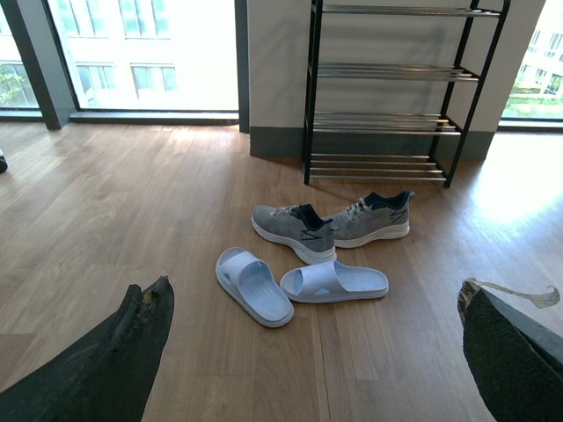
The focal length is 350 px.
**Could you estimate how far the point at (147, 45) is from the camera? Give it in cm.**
It's roughly 170.1 centimetres from the lens.

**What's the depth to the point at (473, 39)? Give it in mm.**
About 1116 millimetres.

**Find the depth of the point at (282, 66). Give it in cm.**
Maybe 117.6 centimetres.

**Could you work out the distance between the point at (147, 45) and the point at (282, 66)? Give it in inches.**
My estimate is 35.6 inches.

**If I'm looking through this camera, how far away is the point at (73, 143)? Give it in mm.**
Close to 1474 millimetres.

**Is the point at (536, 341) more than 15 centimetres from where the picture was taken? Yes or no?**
No.

